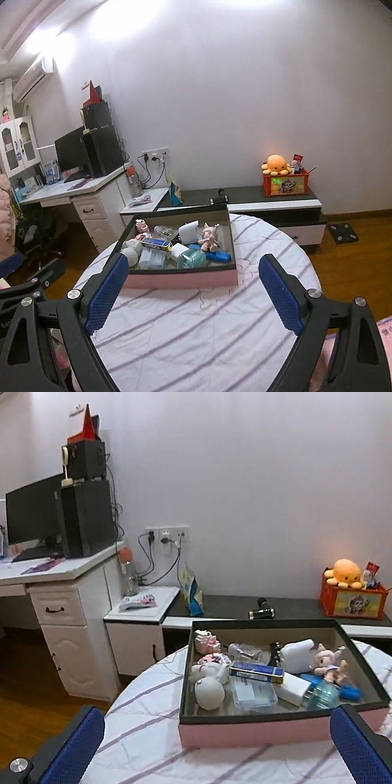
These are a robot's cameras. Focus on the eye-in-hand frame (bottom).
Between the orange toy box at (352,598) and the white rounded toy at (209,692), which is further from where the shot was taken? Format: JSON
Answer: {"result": "orange toy box"}
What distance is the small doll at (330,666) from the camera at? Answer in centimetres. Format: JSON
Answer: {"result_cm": 37.3}
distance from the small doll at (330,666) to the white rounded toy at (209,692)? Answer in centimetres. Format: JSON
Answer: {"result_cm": 19.4}
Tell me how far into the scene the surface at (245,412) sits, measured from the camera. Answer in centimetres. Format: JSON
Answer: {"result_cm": 117.7}
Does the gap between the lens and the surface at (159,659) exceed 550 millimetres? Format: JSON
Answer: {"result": true}
